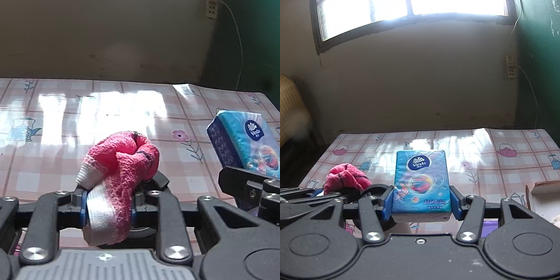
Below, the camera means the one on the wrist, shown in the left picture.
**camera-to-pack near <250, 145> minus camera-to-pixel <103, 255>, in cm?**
Estimated 8.1 cm.

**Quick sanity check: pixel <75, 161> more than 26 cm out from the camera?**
Yes

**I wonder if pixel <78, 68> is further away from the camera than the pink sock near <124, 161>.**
Yes

